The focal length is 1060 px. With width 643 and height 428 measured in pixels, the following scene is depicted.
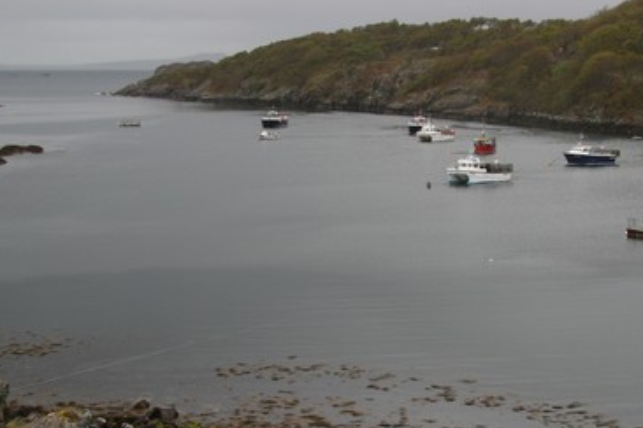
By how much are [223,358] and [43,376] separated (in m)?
6.99

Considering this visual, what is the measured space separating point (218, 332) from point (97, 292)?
10.9 m

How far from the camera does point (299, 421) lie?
34.9m

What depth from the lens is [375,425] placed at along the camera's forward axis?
3440cm

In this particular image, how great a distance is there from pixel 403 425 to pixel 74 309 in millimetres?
22589

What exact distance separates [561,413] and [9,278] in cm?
3501

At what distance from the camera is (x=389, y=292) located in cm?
5557

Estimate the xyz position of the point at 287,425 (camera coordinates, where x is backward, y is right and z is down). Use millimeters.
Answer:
(-34564, -1102, 6914)

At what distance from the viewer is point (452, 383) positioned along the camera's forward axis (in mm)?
38932

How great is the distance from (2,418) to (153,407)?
1953 cm

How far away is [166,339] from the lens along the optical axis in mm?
46114

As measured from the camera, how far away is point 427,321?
1917 inches

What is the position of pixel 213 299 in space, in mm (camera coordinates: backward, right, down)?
(-54046, -5443, 4338)

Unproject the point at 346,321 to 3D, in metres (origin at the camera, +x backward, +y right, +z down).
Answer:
(-48.93, 1.20, 5.01)

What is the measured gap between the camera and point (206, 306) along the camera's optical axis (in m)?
52.5

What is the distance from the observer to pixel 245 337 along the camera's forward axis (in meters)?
46.3

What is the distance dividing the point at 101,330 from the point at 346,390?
14114 millimetres

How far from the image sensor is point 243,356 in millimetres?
43152
